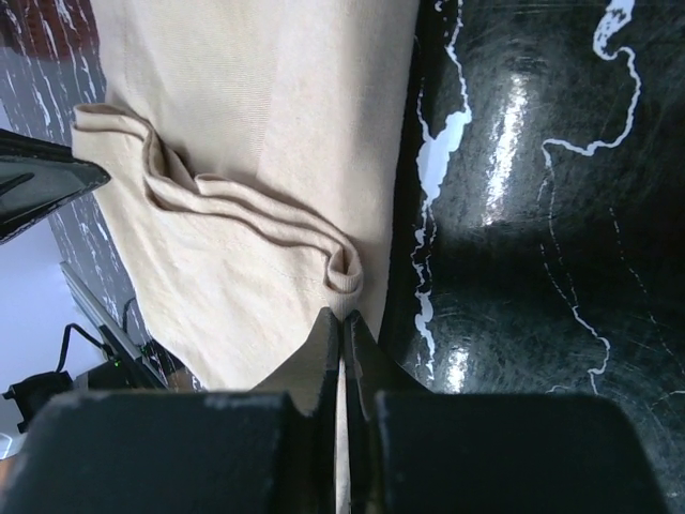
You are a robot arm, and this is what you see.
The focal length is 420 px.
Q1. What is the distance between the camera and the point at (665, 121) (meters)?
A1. 0.082 m.

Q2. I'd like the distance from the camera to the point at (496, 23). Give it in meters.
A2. 0.098 m.

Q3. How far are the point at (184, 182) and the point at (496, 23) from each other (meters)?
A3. 0.161 m.

